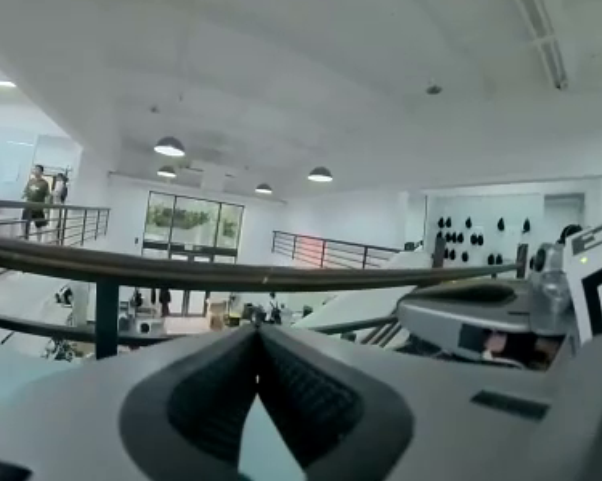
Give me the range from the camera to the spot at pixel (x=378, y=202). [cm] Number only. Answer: 545.7
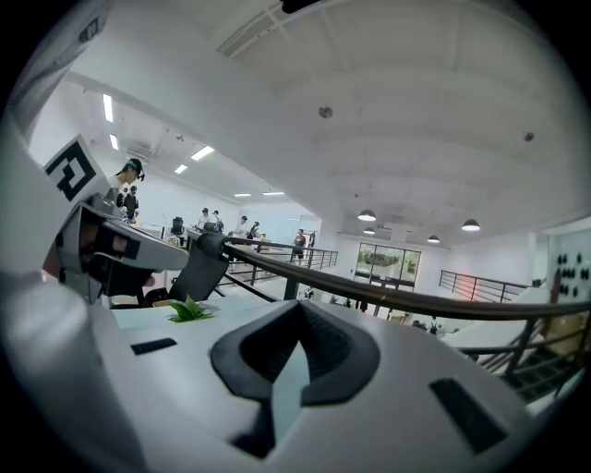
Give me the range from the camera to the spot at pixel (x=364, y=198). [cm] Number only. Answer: 500.5
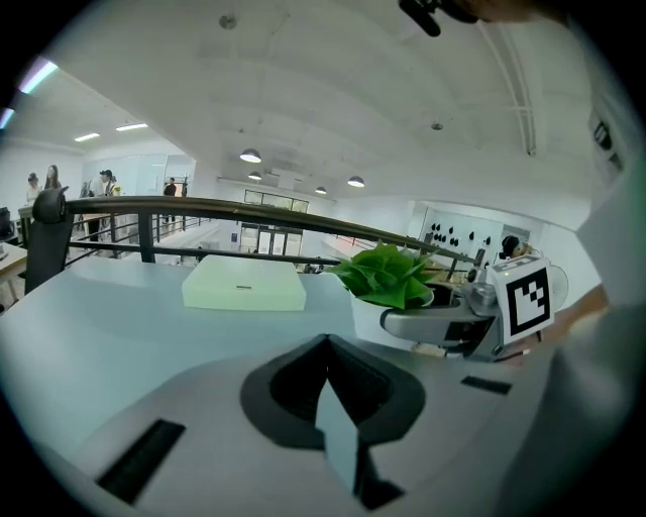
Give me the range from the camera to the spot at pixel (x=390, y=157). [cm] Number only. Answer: 392.3
